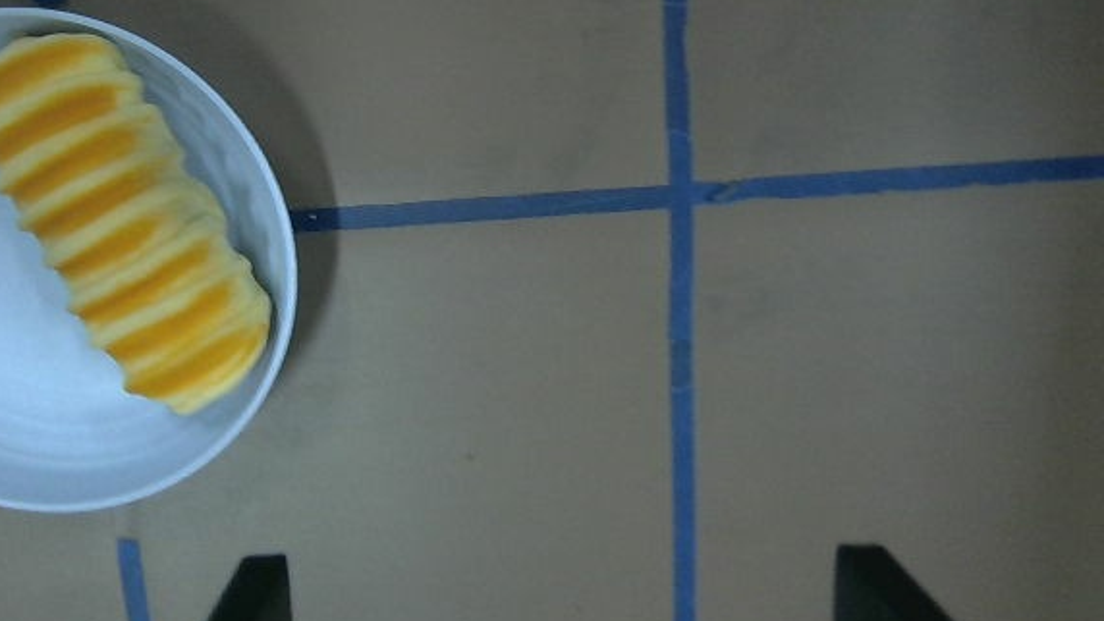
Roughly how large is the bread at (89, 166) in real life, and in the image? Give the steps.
True span ≈ 14.8 cm
Edges: (14, 41), (225, 391)
Apparent span = sqrt((225 - 14)^2 + (391 - 41)^2) = 409 px
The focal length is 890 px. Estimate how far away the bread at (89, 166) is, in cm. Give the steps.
Depth = focal length * true span / apparent span = 890 * 14.8 / 409 = 32.2 cm
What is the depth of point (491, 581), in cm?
40.0
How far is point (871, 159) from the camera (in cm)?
36.7
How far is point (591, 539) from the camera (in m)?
0.397
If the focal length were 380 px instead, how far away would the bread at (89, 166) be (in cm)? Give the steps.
Depth = focal length * true span / apparent span = 380 * 14.8 / 409 = 13.8 cm
